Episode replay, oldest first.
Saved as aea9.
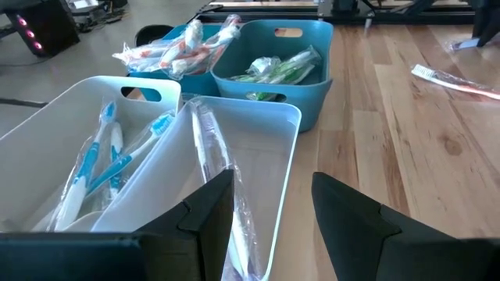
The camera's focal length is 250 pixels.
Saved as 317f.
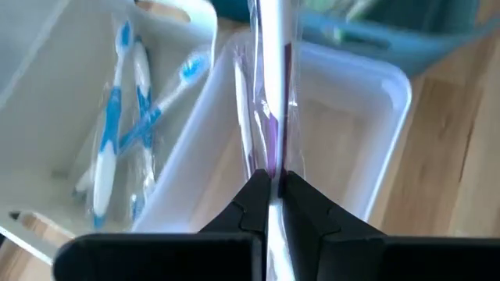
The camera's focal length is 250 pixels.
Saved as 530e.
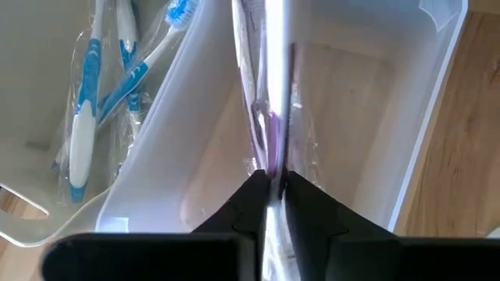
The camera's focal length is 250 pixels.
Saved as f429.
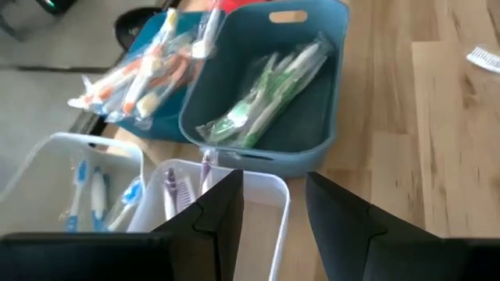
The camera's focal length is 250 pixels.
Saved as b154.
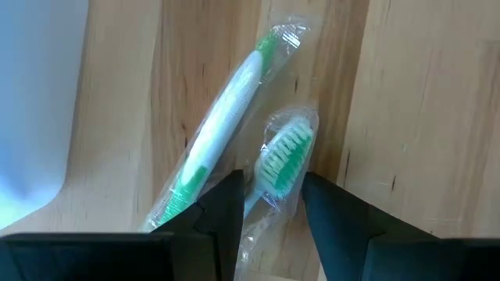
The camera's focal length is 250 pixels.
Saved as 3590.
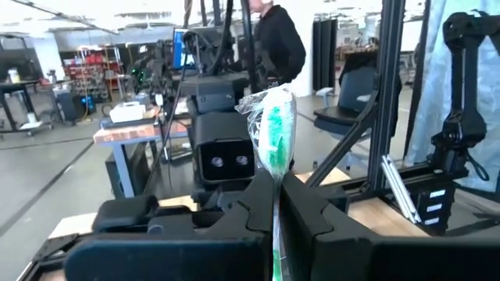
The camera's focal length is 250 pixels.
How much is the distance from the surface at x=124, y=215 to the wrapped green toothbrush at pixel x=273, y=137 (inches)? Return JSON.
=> {"answer_in": 5.0}
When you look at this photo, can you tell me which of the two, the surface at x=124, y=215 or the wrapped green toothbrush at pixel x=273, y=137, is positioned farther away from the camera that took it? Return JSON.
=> {"answer": "surface at x=124, y=215"}
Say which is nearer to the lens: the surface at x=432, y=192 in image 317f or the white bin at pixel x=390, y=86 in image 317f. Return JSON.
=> {"answer": "white bin at pixel x=390, y=86 in image 317f"}
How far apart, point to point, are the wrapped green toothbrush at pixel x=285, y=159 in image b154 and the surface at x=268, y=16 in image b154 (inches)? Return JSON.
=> {"answer_in": 2.3}
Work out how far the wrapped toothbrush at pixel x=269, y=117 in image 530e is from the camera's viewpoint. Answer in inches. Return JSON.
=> {"answer_in": 5.3}
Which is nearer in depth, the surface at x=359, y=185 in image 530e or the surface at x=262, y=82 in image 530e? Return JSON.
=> {"answer": "surface at x=262, y=82 in image 530e"}
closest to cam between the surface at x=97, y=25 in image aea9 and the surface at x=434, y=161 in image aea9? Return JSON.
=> {"answer": "surface at x=434, y=161 in image aea9"}
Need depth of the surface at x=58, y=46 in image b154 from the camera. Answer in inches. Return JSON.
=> {"answer_in": 4.3}
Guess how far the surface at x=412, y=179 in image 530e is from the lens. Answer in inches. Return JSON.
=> {"answer_in": 6.1}
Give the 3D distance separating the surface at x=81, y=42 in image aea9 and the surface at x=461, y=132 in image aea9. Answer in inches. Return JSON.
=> {"answer_in": 147.6}
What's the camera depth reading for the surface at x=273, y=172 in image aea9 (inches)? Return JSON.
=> {"answer_in": 11.0}
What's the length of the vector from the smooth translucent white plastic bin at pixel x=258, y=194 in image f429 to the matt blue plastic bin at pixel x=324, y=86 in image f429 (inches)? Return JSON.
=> {"answer_in": 6.3}
